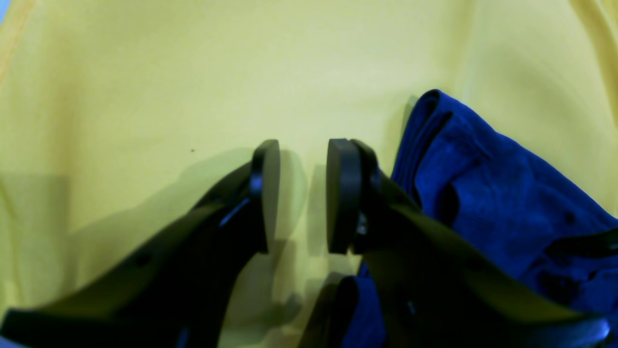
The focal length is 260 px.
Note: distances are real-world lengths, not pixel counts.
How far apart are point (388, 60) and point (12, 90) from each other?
0.165m

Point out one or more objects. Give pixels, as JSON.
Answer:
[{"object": "T-shirt", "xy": [483, 194]}]

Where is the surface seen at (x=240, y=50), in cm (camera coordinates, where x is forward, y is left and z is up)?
(12.0, 3.4, 5.8)

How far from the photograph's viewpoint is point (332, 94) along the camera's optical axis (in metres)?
0.136

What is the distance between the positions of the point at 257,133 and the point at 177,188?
4.2cm

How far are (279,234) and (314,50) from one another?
94mm

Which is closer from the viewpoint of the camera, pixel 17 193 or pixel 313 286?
pixel 17 193

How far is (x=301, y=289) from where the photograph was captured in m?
0.134

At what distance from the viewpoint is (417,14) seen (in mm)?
154

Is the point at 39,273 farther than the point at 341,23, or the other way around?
the point at 341,23

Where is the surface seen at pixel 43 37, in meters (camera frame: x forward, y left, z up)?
(0.095, 0.101, 0.052)

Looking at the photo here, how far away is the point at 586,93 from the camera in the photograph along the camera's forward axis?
0.724 feet

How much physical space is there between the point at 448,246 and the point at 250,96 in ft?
0.331

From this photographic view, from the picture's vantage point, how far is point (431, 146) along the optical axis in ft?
0.446

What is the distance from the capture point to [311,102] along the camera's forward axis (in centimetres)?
13.2

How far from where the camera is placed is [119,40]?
103 mm

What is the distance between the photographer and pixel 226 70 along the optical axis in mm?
118
